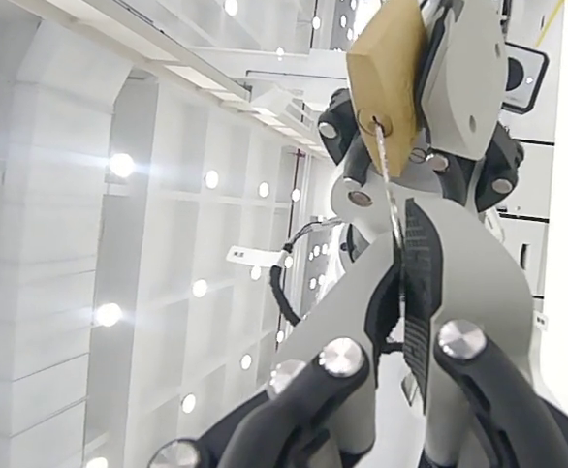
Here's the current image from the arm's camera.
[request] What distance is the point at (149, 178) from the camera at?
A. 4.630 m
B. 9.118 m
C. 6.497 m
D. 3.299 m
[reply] A.
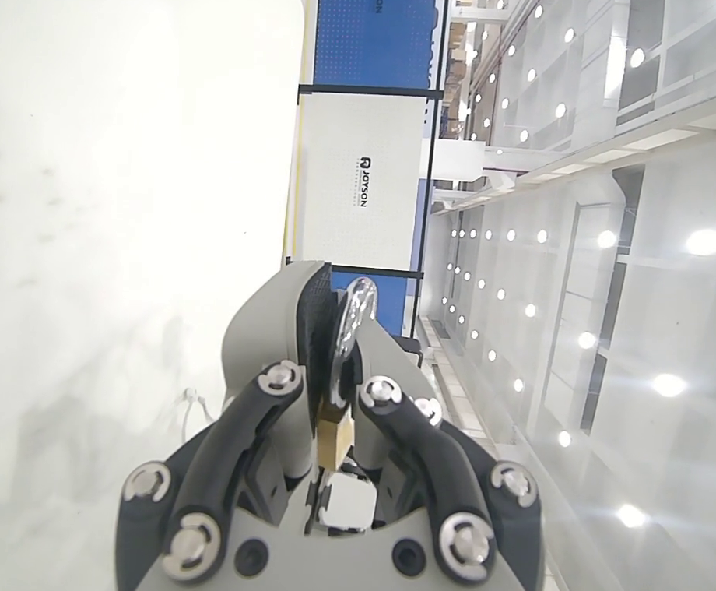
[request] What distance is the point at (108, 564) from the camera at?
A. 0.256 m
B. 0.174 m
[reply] A.
